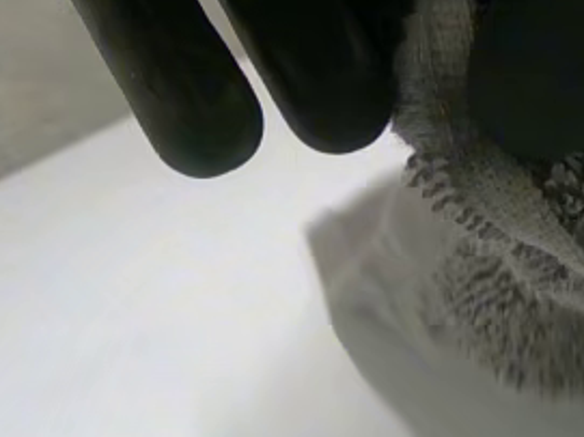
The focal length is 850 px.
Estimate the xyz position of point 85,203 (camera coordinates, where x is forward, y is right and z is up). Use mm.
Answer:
(640, -145, 12)

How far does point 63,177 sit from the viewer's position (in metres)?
0.709

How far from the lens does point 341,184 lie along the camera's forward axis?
48.7 centimetres

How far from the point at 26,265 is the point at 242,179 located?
0.154 m

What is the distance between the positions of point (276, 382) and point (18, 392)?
0.157 metres

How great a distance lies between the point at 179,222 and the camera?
540mm

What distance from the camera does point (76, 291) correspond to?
52.3 cm

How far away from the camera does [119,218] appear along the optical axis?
589 mm

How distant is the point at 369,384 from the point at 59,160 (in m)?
0.487

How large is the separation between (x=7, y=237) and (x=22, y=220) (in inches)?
0.87

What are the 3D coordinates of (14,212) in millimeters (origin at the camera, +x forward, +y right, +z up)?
(689, -208, 7)

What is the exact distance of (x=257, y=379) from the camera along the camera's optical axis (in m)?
0.375

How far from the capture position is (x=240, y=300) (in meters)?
0.434

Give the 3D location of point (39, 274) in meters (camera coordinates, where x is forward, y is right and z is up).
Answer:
(0.568, -0.155, -0.034)

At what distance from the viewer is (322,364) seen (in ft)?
1.187

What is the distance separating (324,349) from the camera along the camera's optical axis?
369mm
